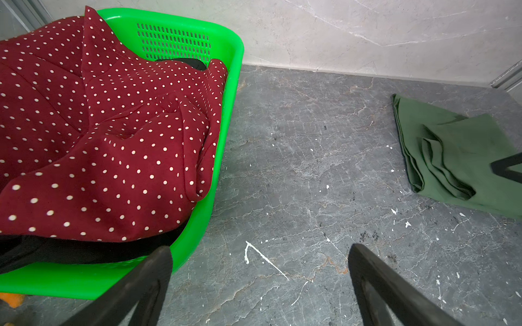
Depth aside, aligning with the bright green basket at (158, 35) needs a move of 19 cm left and 12 cm up.
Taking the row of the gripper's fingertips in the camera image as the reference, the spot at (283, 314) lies below it.
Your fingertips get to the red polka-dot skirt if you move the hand 19 cm left, 2 cm up and 17 cm forward.
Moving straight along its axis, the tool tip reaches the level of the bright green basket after 34 cm.
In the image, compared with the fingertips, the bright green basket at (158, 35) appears higher.
